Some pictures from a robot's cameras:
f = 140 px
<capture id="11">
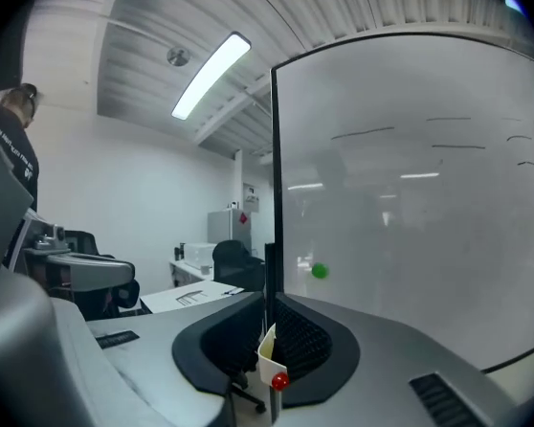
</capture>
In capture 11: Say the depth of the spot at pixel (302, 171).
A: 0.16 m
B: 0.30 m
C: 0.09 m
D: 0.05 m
B
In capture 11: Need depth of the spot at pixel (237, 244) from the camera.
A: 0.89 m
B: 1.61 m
A
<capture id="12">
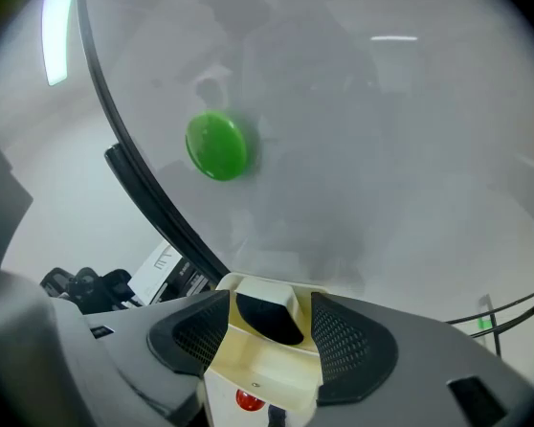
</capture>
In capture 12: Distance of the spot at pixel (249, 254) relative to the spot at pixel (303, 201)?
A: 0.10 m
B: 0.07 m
B
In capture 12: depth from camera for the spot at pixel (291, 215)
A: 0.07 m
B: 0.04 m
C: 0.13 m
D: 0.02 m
A
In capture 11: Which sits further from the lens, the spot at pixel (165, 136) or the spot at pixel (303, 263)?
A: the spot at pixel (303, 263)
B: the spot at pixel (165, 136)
B
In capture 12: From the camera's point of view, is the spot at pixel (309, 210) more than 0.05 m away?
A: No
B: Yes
B
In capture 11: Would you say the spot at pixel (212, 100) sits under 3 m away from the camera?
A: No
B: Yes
B
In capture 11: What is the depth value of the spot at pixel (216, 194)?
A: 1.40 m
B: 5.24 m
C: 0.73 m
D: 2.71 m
D
